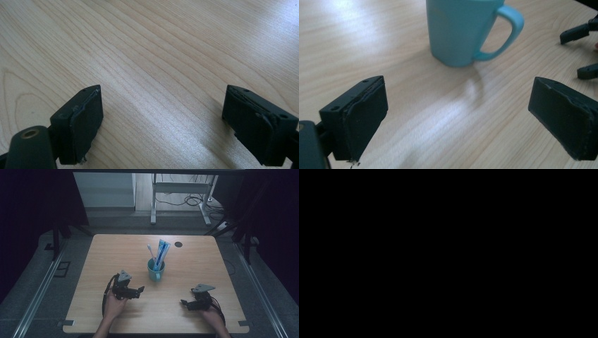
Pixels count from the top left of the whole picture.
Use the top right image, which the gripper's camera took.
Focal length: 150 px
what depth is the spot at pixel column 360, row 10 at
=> 10.6 in.
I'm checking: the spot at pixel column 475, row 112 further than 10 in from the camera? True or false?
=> False.
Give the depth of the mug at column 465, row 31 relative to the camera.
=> 6.5 in.
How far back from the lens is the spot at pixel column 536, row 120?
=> 7.3 in.
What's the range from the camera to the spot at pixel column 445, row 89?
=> 7.7 in.
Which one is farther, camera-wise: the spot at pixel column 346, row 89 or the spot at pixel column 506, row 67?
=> The spot at pixel column 506, row 67.
